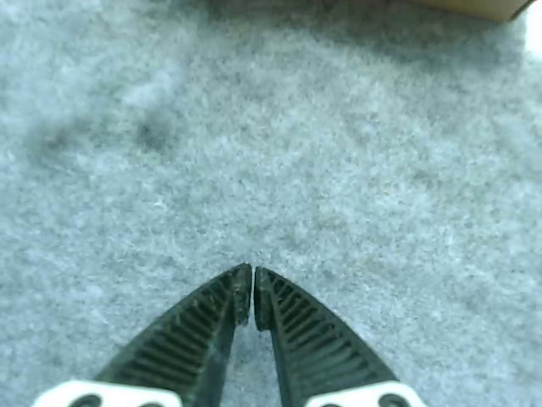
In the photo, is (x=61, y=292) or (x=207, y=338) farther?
(x=61, y=292)

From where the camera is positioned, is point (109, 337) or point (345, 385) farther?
point (109, 337)

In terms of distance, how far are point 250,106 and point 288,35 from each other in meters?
0.032

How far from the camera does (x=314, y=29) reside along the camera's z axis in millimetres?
149

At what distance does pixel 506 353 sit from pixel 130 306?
13.3 cm

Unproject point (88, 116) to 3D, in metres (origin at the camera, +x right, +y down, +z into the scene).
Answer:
(-0.070, -0.032, 0.140)

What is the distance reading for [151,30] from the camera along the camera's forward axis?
145 mm

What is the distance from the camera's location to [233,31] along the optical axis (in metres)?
0.147

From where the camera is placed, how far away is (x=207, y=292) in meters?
0.111

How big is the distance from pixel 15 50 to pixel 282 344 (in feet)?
0.471

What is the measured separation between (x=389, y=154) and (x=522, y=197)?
53 mm

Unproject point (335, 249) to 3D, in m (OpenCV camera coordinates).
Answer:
(0.020, 0.017, 0.138)

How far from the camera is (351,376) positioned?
82 mm

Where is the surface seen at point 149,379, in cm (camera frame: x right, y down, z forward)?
(-2.7, 3.6, 8.0)

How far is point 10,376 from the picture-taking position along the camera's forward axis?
127 mm

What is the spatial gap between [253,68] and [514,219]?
0.113 metres

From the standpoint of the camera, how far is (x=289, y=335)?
9.5cm

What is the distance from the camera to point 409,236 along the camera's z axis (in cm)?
14.0

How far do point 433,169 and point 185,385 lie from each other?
0.112 meters

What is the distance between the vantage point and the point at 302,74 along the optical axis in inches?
5.75

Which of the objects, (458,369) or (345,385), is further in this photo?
(458,369)
